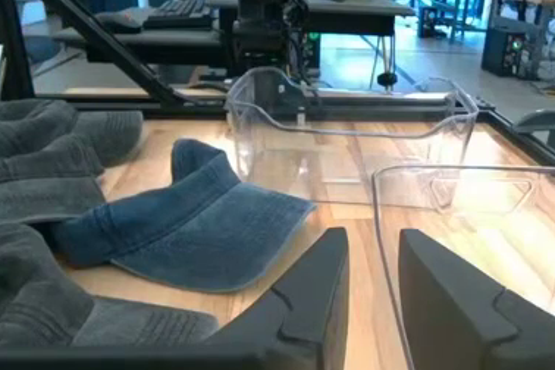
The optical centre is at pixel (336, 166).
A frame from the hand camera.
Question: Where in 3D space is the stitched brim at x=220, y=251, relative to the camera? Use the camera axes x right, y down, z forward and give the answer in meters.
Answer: (-0.090, 0.068, 0.379)

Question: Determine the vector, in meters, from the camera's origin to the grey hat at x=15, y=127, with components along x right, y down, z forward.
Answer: (-0.346, -0.043, 0.512)

